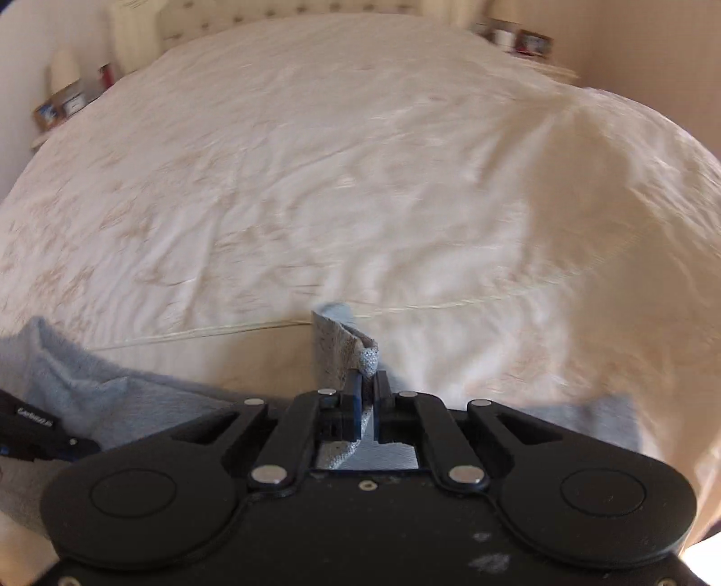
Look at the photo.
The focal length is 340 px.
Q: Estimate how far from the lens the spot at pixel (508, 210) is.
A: 15.3 in
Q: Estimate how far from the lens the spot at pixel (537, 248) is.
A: 13.7 in
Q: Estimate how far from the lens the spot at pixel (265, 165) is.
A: 17.7 in
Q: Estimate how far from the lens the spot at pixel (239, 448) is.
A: 2.7 in
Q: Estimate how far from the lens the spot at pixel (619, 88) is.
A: 50.5 in
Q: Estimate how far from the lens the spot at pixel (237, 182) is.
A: 16.7 in
